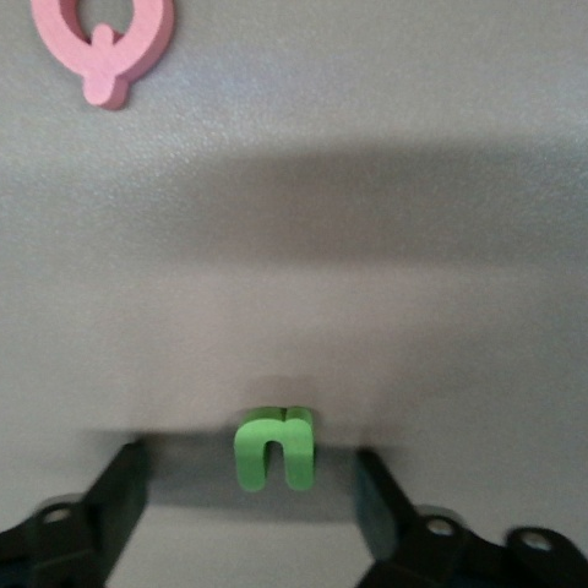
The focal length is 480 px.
| the green letter @ 289,428 height off gripper centerline, wrist view | up by 27 mm |
| the green letter @ 289,428 lateral side | right |
| the pink letter @ 109,61 lateral offset | left by 33 mm |
| EE vertical move in image to aim at the pink letter @ 109,61 | up |
